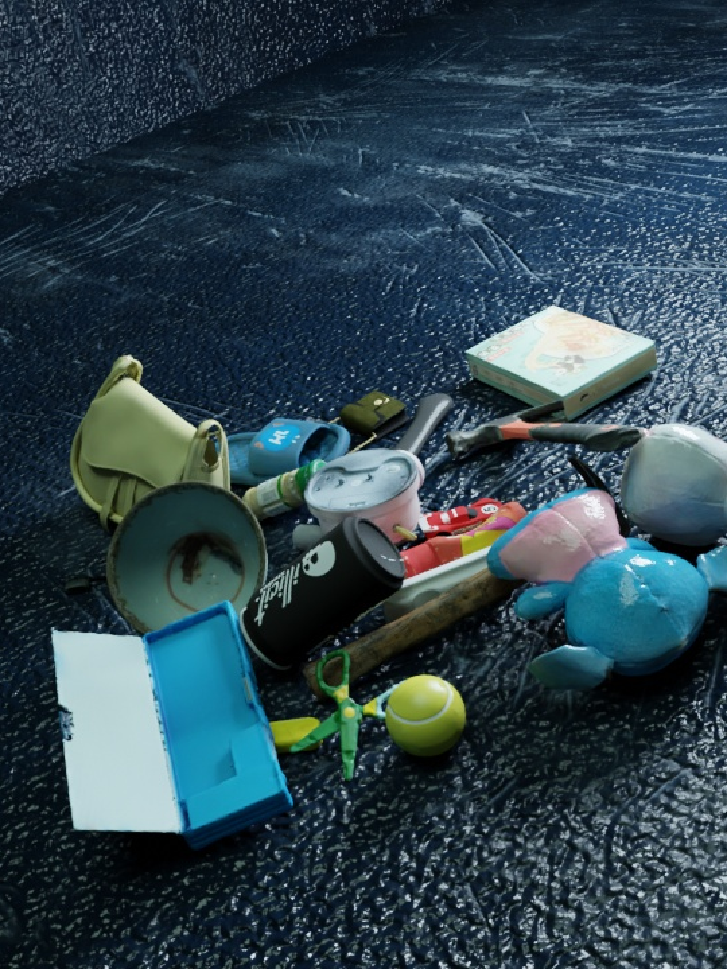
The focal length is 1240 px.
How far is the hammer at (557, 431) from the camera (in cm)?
125.4
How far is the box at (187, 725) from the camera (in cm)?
105.3
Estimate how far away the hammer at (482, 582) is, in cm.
112.4
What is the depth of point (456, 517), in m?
1.26
